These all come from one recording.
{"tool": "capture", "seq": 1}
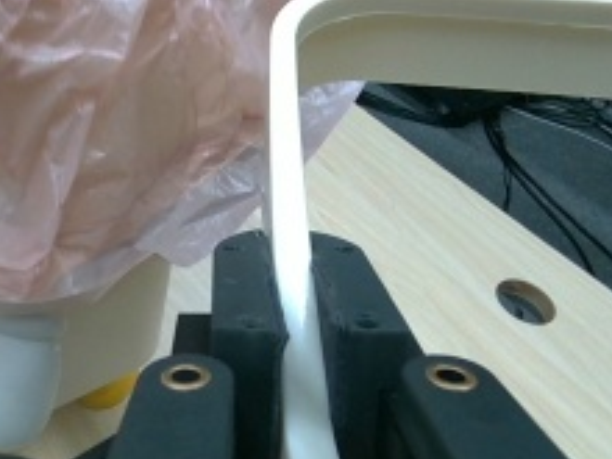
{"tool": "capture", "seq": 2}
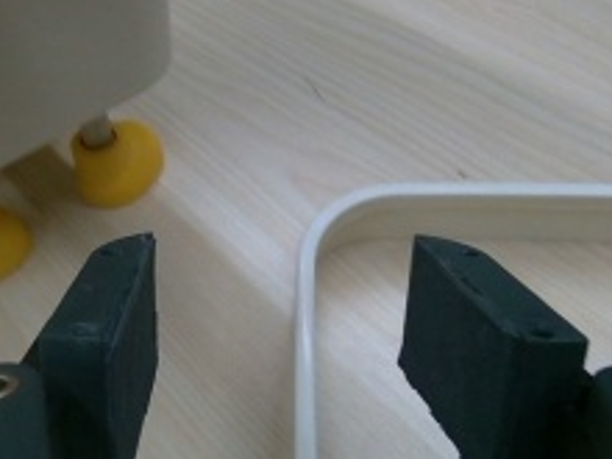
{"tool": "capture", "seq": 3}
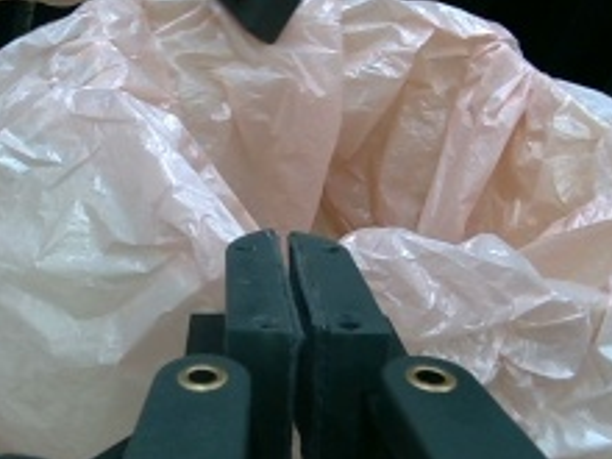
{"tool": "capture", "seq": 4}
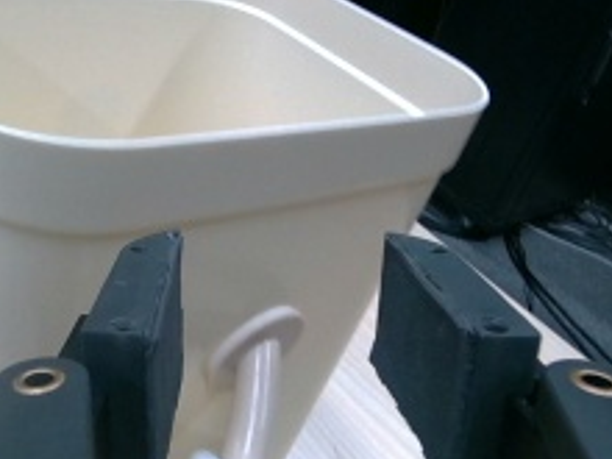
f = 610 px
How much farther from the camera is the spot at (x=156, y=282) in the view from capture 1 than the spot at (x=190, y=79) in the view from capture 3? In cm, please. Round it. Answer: 5 cm
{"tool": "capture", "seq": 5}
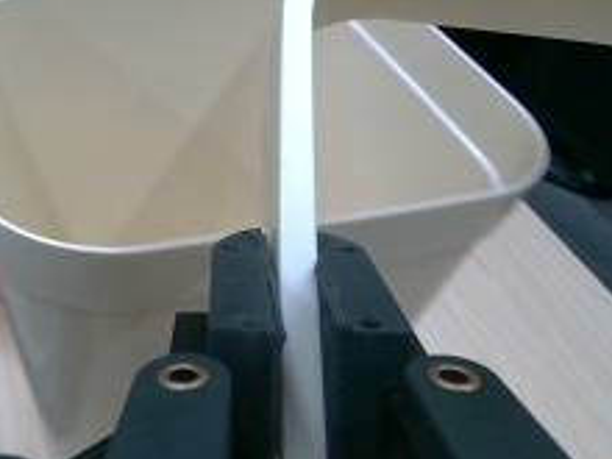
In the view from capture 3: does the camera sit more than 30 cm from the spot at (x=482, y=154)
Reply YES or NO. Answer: NO
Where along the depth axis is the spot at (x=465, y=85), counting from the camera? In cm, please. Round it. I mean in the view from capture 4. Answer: 20 cm
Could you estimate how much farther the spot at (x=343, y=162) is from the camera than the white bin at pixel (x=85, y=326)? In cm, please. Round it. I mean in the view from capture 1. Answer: 37 cm
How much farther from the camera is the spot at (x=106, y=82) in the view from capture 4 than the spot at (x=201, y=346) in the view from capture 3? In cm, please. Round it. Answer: 19 cm
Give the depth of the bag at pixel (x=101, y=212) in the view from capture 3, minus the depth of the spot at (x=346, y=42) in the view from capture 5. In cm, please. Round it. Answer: -13 cm
